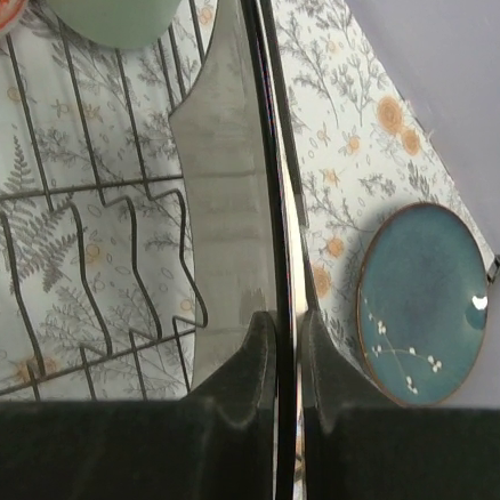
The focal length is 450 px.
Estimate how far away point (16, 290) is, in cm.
27.7
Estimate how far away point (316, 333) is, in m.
0.120
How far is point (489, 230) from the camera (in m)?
0.591
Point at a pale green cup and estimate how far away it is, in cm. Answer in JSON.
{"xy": [125, 17], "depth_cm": 26.0}
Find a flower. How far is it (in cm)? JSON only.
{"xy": [388, 109], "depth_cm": 47.8}
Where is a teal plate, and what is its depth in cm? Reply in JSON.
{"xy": [421, 295], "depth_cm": 49.3}
